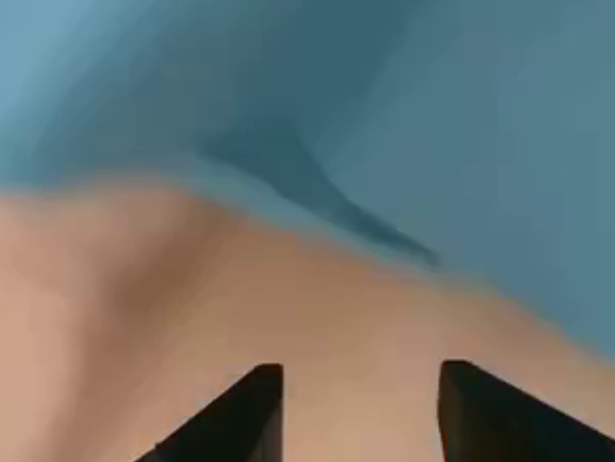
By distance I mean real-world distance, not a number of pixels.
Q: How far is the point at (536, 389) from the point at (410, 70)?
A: around 0.074 m
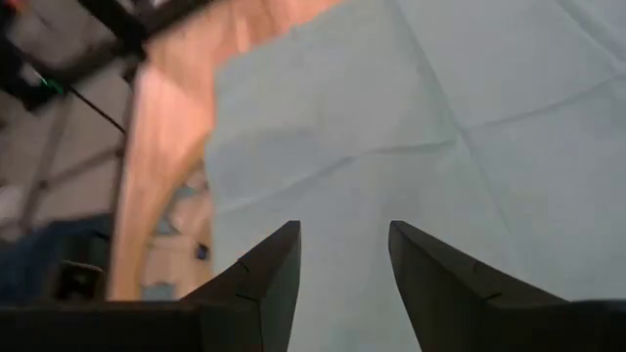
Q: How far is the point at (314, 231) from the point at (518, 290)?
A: around 0.202 m
